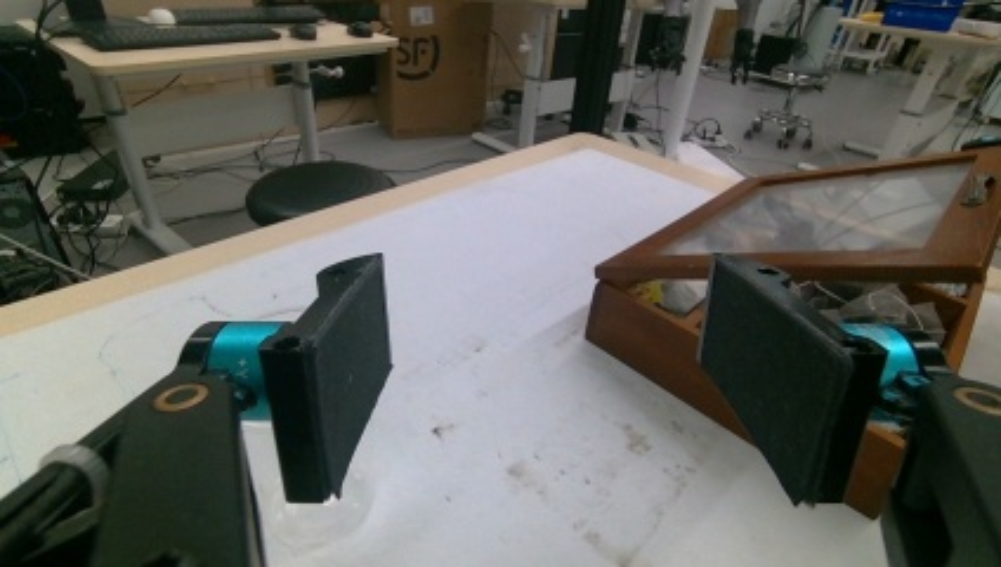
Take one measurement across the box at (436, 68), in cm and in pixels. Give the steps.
Actual size ≈ 54.3 cm
Endpoints: (378, 68), (487, 68)
Size in pixels = 487 - 378 = 109 px
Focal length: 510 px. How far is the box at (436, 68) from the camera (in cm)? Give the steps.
Distance from the camera = focal length · actual size / size in pixels = 510 · 54.3 / 109 = 254.1 cm
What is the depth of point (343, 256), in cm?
44.8
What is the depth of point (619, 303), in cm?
34.0
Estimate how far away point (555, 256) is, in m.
0.475
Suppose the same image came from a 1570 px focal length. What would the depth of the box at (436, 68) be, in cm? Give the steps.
Distance from the camera = focal length · actual size / size in pixels = 1570 · 54.3 / 109 = 782.1 cm
